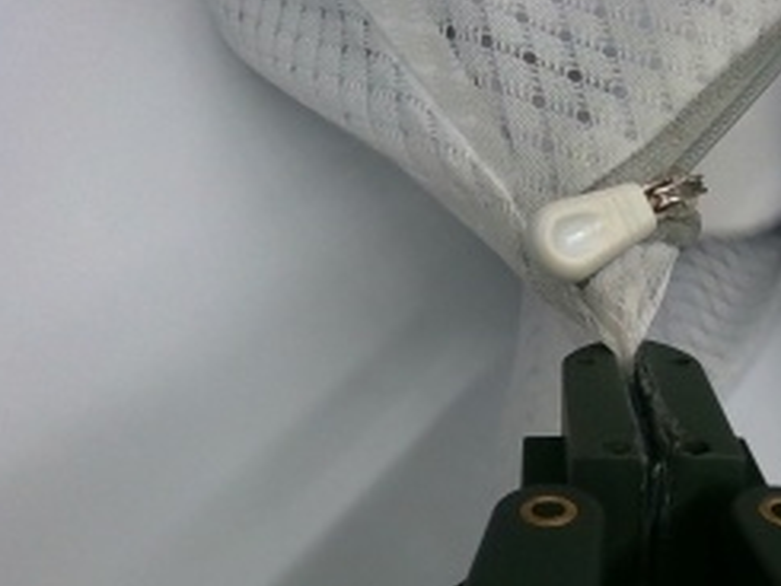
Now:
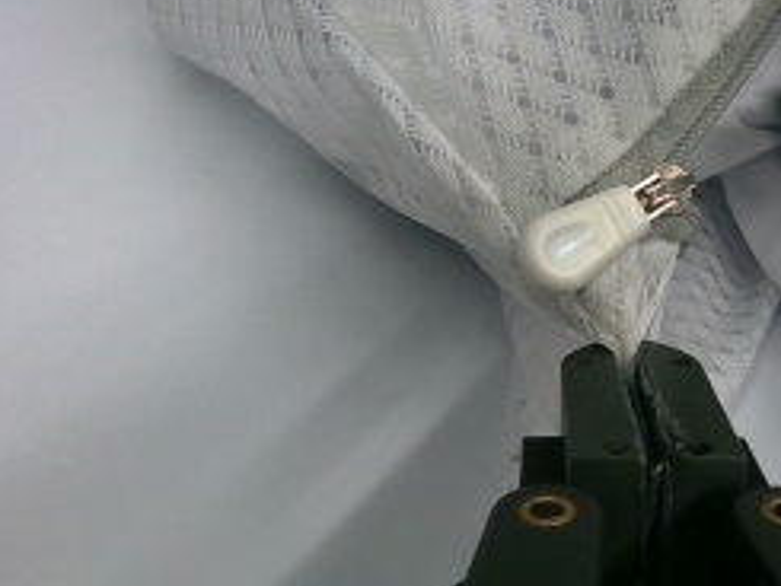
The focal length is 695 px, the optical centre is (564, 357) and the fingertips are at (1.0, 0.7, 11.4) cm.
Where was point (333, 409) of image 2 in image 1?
[334, 405]
